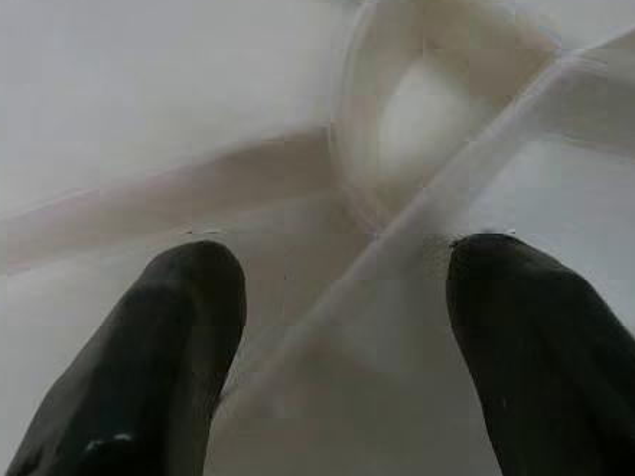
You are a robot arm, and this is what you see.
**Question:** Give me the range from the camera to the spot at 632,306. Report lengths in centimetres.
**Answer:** roughly 10.2cm

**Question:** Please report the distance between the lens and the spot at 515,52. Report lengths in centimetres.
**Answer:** roughly 10.1cm

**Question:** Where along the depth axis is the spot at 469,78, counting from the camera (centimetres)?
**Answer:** roughly 10.7cm

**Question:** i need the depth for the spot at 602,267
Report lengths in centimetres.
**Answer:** roughly 10.3cm

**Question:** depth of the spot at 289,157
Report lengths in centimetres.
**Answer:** roughly 11.1cm

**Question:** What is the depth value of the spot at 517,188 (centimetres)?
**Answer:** roughly 10.6cm

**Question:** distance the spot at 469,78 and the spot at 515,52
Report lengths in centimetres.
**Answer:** roughly 0.9cm

